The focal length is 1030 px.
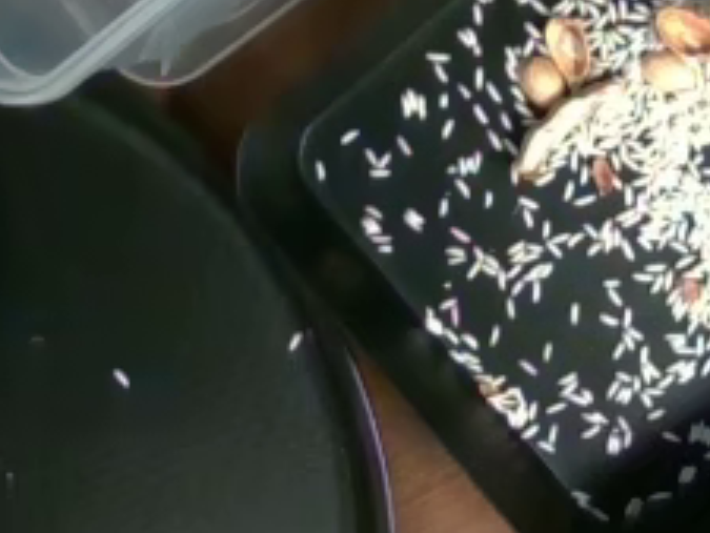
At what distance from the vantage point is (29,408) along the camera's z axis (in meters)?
0.363

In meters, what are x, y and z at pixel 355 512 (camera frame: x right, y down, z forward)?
(0.000, 0.082, 0.349)

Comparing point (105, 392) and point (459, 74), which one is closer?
point (459, 74)

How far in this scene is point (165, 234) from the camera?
0.341 metres

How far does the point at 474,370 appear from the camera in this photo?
33.4 centimetres

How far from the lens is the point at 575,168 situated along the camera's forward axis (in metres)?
0.315

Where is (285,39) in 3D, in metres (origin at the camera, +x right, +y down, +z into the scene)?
(-0.022, -0.072, 0.324)

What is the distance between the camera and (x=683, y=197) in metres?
0.312

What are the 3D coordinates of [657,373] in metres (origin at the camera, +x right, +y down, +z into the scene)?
(0.096, 0.034, 0.325)

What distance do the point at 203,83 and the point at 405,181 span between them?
7.3 cm

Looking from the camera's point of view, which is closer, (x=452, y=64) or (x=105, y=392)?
(x=452, y=64)

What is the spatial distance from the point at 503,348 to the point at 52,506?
170mm

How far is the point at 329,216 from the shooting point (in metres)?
0.331

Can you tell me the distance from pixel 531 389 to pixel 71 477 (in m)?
0.164

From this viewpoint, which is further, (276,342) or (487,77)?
(276,342)

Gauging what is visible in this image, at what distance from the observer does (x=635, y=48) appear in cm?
30.4

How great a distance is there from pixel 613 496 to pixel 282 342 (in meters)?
0.119

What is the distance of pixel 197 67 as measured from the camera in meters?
0.325

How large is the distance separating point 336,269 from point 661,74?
117 millimetres

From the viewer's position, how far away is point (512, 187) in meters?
0.320

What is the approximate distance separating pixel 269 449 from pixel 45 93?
16.0 cm
